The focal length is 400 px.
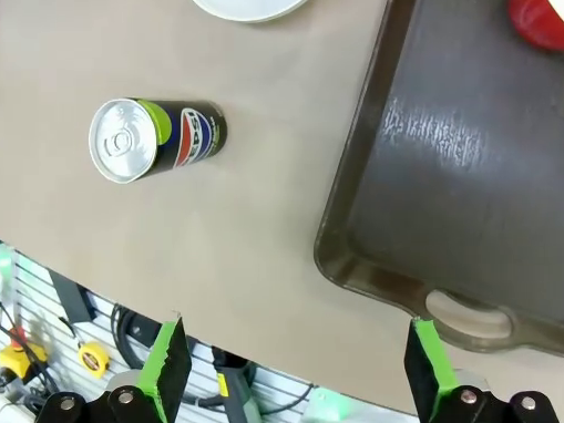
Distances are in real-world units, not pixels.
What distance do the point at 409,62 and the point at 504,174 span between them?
0.370 ft

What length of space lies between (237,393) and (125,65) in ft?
1.444

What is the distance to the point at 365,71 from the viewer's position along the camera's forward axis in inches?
11.42

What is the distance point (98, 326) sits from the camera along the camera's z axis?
617 mm

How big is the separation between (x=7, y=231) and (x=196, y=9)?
1.183 ft

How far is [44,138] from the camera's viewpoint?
379 mm

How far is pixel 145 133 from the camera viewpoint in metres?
0.223

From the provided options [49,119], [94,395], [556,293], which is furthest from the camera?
[94,395]

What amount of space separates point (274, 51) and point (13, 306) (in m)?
0.712

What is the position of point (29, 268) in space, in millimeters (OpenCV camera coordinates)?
(-460, 101, 628)

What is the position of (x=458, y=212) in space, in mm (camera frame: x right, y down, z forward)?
(138, 0, 295)

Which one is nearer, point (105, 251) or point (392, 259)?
point (392, 259)

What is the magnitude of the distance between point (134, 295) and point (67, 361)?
433 mm

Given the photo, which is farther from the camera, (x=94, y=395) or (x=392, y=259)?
(x=94, y=395)

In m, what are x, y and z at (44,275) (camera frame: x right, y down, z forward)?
(-0.418, 0.110, 0.618)

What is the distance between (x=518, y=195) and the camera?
10.97 inches

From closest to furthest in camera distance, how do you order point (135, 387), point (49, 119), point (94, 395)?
point (135, 387) → point (49, 119) → point (94, 395)

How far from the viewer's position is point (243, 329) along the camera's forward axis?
1.227 ft

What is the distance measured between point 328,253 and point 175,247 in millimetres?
148

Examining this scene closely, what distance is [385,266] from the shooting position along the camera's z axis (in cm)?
32.1

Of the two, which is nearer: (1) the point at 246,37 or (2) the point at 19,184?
(1) the point at 246,37

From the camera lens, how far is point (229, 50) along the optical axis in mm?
311

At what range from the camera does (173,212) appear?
1.181ft
